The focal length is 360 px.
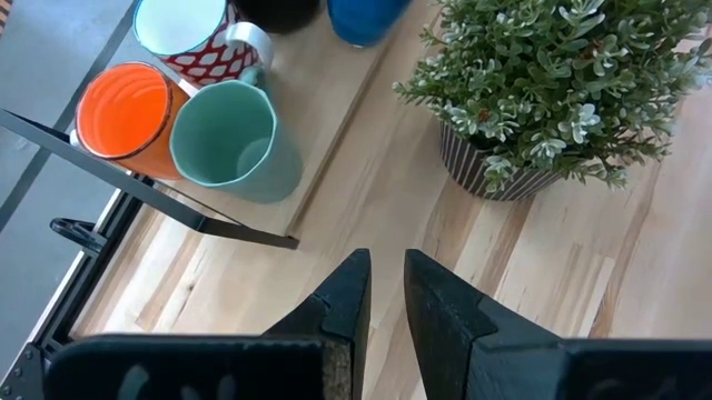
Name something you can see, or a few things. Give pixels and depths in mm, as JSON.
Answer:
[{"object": "wooden board", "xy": [334, 122], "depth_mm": 373}]

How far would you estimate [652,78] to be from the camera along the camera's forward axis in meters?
0.181

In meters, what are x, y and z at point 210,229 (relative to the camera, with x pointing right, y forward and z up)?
(-0.095, 0.230, -0.017)

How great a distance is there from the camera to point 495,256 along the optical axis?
359mm

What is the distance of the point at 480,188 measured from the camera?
34.5 centimetres

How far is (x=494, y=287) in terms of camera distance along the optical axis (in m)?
0.353

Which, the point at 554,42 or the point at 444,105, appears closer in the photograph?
the point at 554,42

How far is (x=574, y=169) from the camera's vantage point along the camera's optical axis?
0.232m

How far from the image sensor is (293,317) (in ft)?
0.213

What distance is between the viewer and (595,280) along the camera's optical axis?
0.340 meters

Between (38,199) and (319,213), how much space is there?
1.681 m

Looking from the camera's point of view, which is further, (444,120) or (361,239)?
(361,239)

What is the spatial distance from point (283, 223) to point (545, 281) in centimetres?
26.2

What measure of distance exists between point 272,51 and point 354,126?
0.415 ft

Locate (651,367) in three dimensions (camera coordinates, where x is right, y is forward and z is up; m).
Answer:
(0.029, 0.036, -0.016)

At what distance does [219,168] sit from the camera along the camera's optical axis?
13.17 inches

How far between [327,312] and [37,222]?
1.905m

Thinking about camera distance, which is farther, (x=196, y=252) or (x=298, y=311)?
(x=196, y=252)
